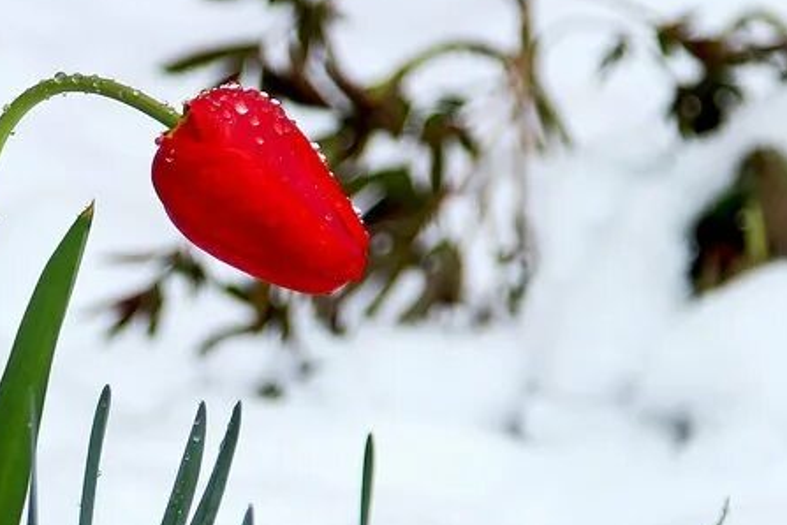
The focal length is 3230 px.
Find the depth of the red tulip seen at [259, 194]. 78.9 cm.
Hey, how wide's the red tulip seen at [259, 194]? 3.7 cm.
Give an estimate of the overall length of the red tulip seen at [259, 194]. 5.8 cm.
